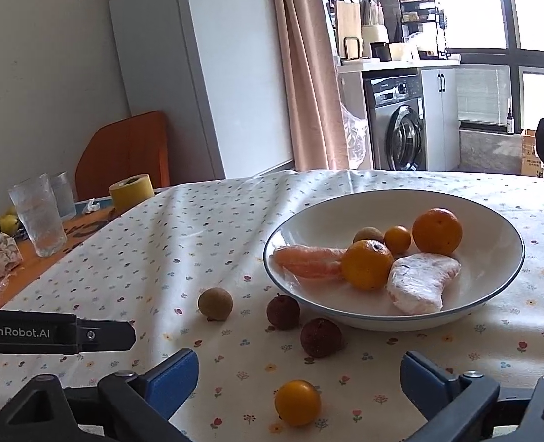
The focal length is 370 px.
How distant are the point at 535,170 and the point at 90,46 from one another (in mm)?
2480

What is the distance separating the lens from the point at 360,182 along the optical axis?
519 millimetres

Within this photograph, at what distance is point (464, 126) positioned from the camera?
251.3cm

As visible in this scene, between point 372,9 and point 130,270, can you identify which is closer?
point 130,270

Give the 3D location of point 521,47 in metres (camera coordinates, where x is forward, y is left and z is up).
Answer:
(1.948, -1.707, 1.301)

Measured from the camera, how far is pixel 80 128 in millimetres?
1276

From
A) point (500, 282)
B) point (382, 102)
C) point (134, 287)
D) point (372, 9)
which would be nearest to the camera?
point (500, 282)

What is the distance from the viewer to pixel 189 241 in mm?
420

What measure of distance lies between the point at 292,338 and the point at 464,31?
289.7 centimetres

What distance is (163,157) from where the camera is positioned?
3.739ft

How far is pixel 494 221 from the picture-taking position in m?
0.270

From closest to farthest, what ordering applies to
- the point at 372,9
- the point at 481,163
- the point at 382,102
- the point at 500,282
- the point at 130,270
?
the point at 500,282, the point at 130,270, the point at 382,102, the point at 372,9, the point at 481,163

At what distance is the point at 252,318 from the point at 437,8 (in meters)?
2.827

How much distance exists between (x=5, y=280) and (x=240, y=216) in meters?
0.378

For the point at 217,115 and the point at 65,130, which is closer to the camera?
the point at 217,115

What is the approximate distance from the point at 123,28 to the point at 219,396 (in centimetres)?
143.9

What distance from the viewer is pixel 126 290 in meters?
0.348

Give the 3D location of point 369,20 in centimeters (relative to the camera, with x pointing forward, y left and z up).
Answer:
(228.6, -65.8, 144.9)

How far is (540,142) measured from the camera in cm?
92.9

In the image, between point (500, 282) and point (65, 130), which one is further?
point (65, 130)

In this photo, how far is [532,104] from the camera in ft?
6.877

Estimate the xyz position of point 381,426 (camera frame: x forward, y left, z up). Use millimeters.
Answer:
(161, -56, -104)

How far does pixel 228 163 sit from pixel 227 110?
0.555 feet
